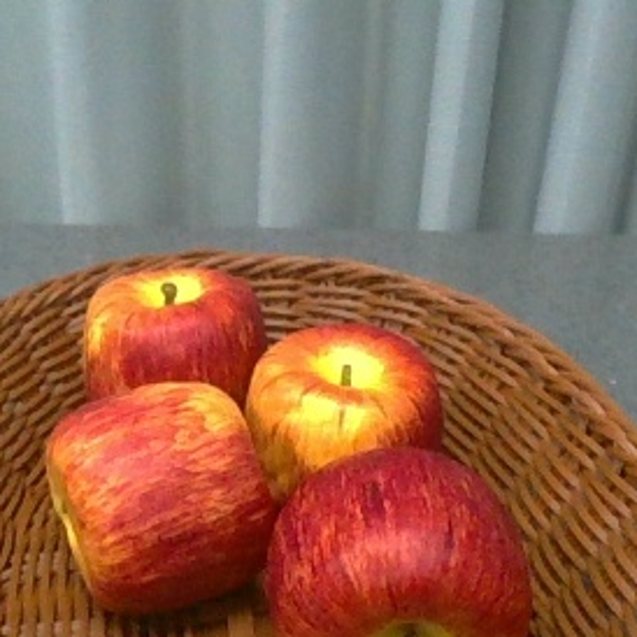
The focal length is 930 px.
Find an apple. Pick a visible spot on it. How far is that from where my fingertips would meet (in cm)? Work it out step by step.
Where the fingertips would meet: at (333, 583), depth ≈ 10.2 cm
Apple: at (396, 577), depth ≈ 22.1 cm
Forward = object depth - fingertip depth = 22.1 - 10.2 = 11.9 cm
Right of the fingertips ≈ 2.5 cm
Down from the fingertips ≈ 2.4 cm
Total distance = √(forward² + right² + down²) = √(11.9² + 2.5² + 2.4²) = 12.4 cm
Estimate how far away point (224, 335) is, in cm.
32.2
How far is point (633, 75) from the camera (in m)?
0.589
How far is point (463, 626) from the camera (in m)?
0.224
